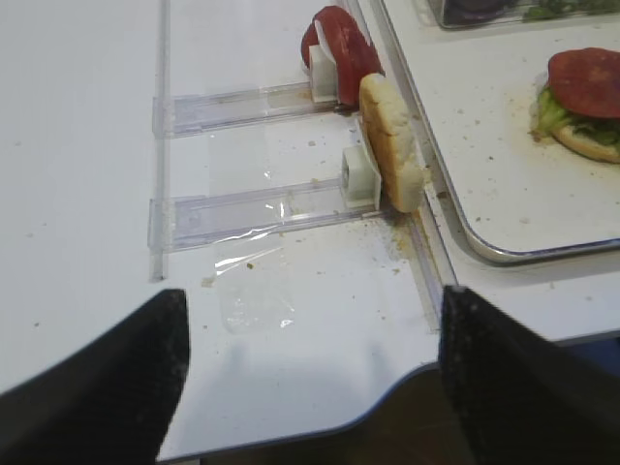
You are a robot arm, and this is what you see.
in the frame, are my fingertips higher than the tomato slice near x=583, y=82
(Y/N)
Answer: N
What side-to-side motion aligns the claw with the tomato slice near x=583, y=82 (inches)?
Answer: 7.5 right
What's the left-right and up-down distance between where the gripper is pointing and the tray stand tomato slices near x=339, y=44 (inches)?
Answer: 0.8 right, then 2.2 up
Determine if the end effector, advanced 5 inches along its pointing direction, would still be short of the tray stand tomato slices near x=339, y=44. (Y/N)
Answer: Y
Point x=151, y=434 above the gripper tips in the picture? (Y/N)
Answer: N
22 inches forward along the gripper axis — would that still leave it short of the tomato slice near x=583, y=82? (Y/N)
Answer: N
